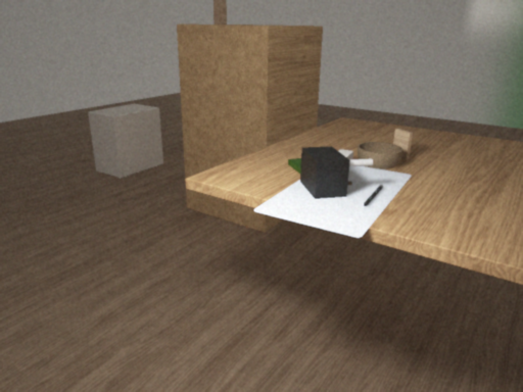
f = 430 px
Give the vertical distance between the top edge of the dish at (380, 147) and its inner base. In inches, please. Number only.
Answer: 1.7
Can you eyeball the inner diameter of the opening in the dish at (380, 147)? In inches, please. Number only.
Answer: 4.6
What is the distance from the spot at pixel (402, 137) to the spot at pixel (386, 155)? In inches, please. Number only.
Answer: 5.6
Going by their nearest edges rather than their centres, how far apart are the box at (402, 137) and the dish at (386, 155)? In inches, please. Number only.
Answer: 1.3
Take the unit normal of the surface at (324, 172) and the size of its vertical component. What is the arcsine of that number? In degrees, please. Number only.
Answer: 0
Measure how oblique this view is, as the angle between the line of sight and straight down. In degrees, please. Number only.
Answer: 68
